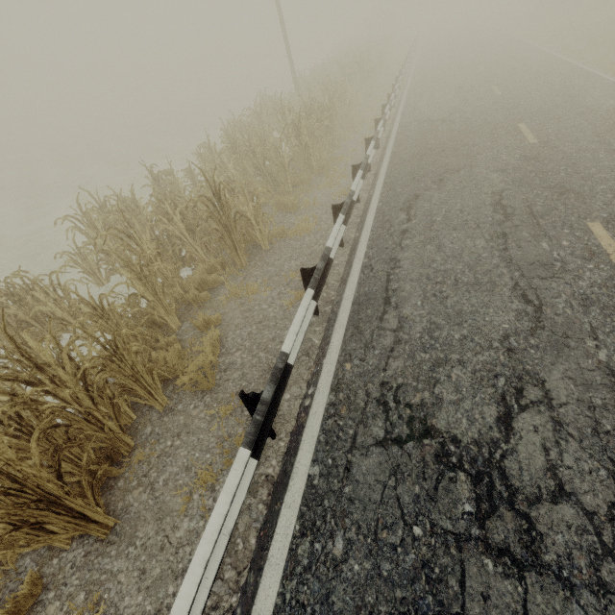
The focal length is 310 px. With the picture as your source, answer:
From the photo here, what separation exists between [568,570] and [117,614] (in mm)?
3577

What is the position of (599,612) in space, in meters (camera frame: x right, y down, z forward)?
(1.89, 1.98, 1.99)

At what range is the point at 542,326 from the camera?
3.68 m

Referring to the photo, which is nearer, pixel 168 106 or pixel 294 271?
pixel 294 271

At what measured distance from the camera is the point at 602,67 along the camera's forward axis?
1274cm

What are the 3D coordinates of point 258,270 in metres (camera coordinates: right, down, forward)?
(-1.00, -0.75, 6.23)

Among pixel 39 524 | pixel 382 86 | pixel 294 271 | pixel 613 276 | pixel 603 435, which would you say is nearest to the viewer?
pixel 39 524

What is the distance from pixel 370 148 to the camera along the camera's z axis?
7535 millimetres

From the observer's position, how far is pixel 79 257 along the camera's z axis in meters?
6.81

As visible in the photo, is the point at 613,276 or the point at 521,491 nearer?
the point at 521,491

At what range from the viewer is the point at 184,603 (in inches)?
73.0

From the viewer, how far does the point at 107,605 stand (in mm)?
2691

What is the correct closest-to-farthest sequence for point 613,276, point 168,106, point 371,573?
point 371,573
point 613,276
point 168,106

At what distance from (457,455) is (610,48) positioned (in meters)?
22.4

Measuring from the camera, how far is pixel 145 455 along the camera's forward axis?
3.67 meters

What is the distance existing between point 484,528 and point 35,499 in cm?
360

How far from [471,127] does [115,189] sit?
15299mm

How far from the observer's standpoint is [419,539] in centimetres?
246

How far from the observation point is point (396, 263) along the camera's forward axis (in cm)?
522

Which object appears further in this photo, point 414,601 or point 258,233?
point 258,233

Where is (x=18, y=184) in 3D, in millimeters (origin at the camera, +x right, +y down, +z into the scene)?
(-19500, -8339, 20766)
